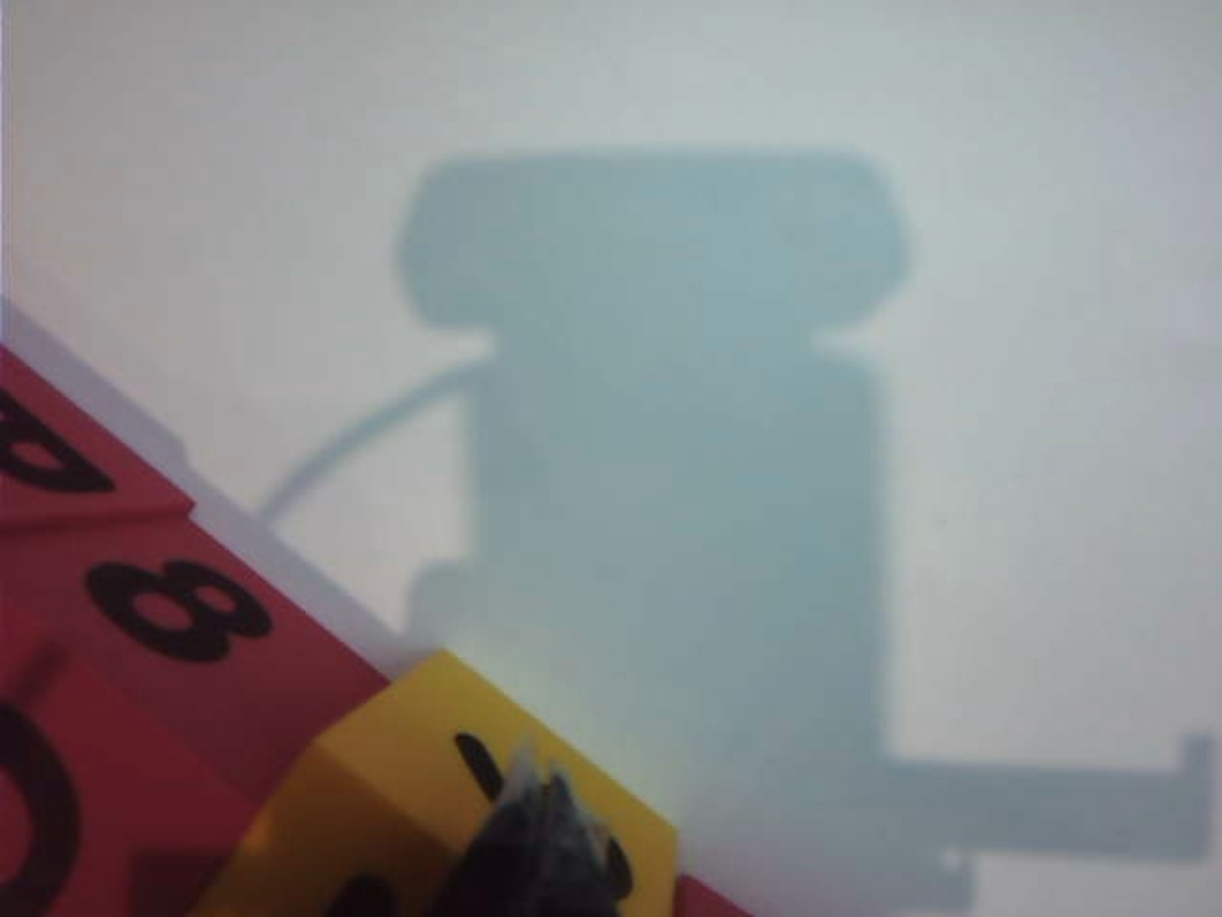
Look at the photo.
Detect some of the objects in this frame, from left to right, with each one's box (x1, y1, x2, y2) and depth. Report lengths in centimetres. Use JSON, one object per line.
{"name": "red block", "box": [0, 348, 193, 533], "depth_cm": 12.7}
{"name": "red block", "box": [0, 520, 386, 800], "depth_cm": 11.2}
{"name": "red block", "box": [0, 602, 256, 917], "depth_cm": 9.4}
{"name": "yellow block", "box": [193, 653, 676, 917], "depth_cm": 9.4}

